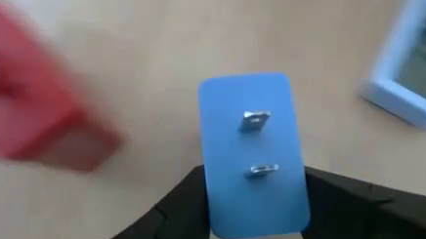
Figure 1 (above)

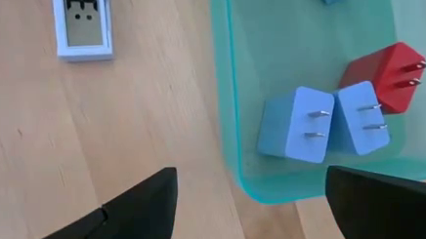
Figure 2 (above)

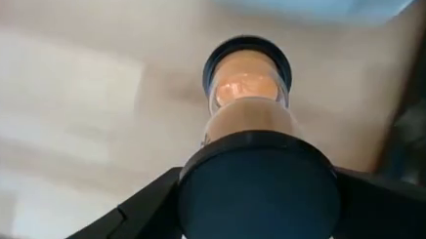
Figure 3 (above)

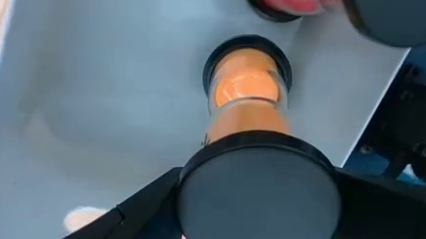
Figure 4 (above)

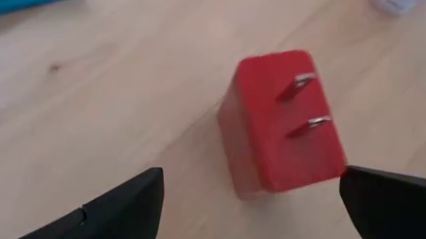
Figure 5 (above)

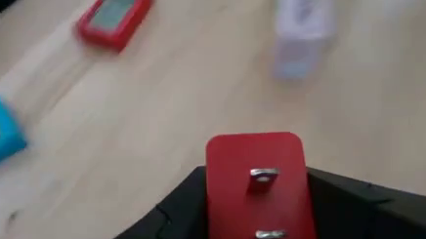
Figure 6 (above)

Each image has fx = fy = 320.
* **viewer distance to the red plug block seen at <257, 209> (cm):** 8.3
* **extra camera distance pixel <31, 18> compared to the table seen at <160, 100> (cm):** 3.4
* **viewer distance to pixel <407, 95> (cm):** 22.0
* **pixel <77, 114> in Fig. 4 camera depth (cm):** 18.1
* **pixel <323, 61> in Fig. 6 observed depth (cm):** 23.4
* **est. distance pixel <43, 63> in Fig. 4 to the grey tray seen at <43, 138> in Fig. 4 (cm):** 4.4
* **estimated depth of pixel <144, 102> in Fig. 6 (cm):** 21.4
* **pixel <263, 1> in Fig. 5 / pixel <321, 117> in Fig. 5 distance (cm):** 10.7
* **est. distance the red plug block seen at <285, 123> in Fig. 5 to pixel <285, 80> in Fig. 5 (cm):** 1.5
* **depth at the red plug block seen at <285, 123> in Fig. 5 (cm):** 10.2
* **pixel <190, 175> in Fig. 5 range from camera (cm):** 14.8
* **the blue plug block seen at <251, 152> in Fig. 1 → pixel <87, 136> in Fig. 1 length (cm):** 6.2
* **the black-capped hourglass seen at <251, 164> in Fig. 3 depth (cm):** 7.8
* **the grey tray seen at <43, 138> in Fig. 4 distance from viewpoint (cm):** 18.2
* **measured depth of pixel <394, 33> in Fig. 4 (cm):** 9.2
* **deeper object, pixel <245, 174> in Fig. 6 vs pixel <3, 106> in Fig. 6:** pixel <3, 106> in Fig. 6
